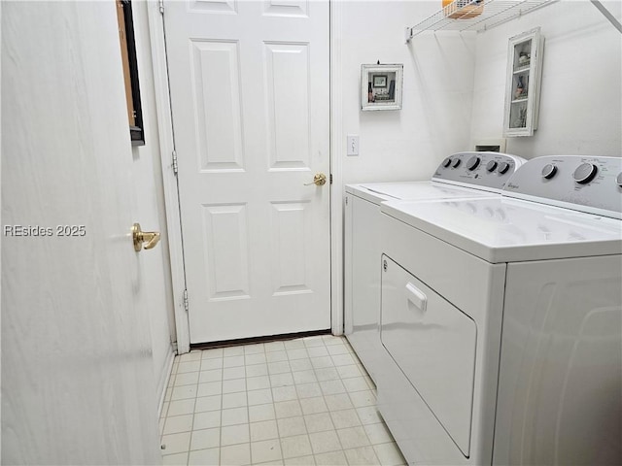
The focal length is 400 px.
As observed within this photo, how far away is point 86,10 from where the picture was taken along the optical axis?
29.1 inches

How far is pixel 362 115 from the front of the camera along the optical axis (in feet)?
7.29

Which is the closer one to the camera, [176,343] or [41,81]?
[41,81]

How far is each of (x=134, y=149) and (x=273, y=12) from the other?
3.32 ft

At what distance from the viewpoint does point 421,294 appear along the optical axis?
3.87ft

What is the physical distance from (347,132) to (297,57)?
0.47 m

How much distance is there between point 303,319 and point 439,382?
135 centimetres

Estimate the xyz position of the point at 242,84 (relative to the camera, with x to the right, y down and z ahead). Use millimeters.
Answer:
(-355, -767, 2062)

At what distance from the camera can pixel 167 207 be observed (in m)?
2.11

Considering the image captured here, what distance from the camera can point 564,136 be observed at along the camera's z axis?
169cm

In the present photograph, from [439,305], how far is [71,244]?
34.6 inches

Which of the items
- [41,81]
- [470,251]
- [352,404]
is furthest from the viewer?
[352,404]

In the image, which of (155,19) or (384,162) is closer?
(155,19)

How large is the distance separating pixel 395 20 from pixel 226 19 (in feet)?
2.92

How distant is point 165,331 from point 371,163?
1.46 m

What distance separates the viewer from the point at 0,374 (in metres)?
0.42

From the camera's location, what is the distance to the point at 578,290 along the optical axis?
0.89 m

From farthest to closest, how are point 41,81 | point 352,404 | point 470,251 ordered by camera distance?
1. point 352,404
2. point 470,251
3. point 41,81

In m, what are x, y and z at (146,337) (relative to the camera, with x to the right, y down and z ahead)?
(-0.46, 0.29, 1.11)

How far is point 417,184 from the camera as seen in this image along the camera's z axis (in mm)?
2104

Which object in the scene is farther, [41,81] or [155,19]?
[155,19]

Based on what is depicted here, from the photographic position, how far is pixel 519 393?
93 cm

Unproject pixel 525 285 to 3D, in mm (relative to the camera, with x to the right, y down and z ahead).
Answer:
(466, 115, 866)
